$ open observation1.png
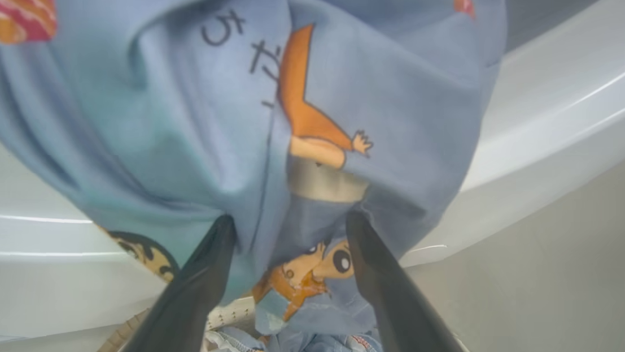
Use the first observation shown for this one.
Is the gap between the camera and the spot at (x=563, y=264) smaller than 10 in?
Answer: no
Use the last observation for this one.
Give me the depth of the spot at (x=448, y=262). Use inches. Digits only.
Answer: 17.6
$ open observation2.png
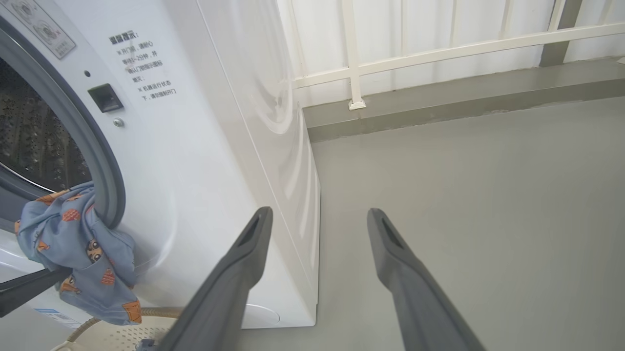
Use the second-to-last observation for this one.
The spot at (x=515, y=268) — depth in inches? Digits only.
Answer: 18.5
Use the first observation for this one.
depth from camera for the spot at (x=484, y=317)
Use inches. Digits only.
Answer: 16.1
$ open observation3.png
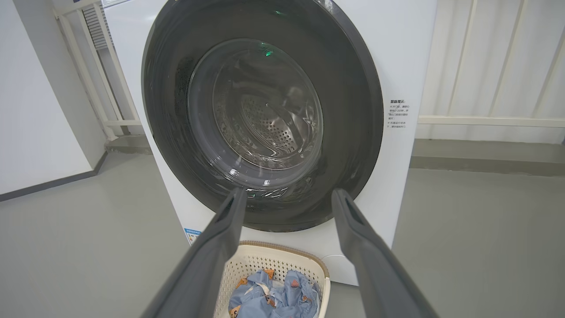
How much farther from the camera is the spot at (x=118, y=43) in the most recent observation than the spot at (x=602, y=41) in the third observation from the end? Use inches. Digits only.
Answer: 12.1
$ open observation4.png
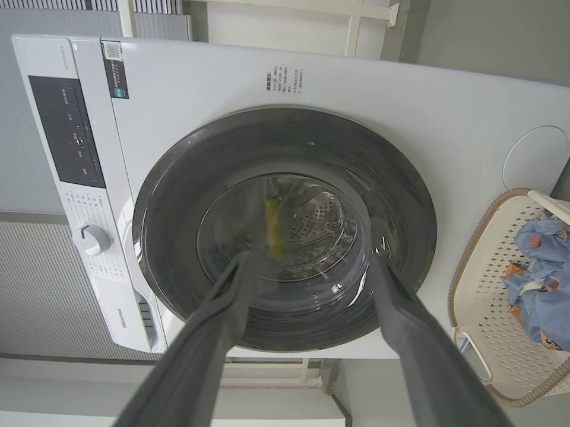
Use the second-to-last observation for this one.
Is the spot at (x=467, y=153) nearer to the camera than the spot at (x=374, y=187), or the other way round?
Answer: spot at (x=374, y=187)
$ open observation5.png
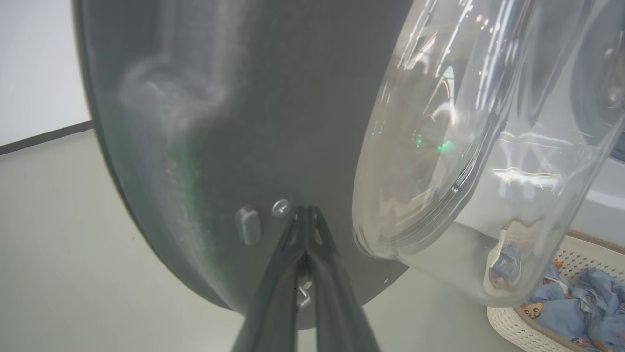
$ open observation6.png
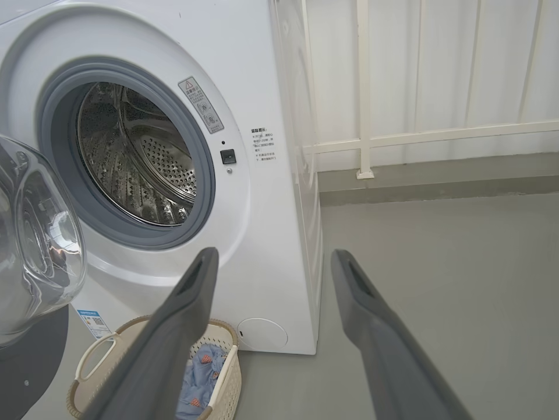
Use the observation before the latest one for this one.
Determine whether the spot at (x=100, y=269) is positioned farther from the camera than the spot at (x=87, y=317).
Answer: yes
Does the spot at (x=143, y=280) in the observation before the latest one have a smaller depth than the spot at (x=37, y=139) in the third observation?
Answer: yes
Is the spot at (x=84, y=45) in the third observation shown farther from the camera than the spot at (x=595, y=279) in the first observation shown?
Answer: yes
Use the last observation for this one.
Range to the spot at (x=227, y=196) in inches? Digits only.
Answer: 18.3
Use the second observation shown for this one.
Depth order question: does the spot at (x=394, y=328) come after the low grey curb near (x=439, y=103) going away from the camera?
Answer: no
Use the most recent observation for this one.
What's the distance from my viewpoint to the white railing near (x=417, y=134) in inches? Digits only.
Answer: 43.3
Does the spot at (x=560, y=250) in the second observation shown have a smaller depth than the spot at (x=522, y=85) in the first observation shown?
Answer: no
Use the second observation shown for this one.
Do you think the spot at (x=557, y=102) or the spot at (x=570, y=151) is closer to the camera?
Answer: spot at (x=570, y=151)
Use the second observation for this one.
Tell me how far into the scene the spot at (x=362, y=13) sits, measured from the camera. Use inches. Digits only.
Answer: 33.6
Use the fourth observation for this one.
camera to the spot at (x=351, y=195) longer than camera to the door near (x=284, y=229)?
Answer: no
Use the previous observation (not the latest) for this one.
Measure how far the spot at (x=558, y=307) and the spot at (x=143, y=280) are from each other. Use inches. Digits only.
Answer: 34.0
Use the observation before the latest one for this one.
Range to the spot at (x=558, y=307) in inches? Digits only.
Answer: 15.8
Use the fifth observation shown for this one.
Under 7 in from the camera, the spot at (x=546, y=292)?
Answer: no
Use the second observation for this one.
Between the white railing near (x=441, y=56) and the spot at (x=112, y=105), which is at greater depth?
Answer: white railing near (x=441, y=56)
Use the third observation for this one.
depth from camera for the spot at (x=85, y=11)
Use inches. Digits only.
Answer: 49.2
